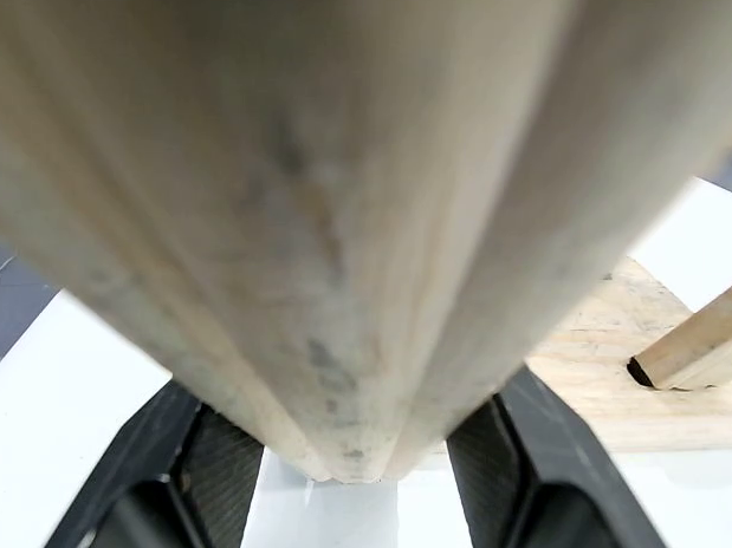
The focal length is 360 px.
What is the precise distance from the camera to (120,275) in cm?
3.8

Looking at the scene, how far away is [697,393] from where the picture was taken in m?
0.177

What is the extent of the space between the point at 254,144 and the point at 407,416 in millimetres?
53

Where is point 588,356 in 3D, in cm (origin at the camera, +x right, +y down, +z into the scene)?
(10.5, 3.9, 17.0)

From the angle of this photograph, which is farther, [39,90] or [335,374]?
[335,374]

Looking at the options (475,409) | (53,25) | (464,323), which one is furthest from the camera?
(475,409)

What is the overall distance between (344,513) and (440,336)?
12.6 cm

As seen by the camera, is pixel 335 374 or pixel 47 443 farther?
pixel 47 443

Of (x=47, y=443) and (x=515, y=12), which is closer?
(x=515, y=12)

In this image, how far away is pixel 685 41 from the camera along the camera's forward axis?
0.088 feet

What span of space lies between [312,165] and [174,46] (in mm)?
12

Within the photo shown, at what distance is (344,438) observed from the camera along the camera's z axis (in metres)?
0.069

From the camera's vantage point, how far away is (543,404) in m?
0.062

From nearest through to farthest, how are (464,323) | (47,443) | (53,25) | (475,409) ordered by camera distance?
(53,25) → (464,323) → (475,409) → (47,443)

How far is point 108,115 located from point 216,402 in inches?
1.86

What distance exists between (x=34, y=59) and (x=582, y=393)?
188mm

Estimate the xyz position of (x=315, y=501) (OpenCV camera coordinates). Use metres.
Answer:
(-0.021, 0.093, 0.140)

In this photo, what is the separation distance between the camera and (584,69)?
0.091ft

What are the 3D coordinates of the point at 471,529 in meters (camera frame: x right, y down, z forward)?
(0.021, 0.052, 0.070)

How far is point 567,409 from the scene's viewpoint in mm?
62

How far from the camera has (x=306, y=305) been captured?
4.1 centimetres

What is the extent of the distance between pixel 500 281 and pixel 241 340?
3.3cm

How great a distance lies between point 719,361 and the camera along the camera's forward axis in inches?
6.18
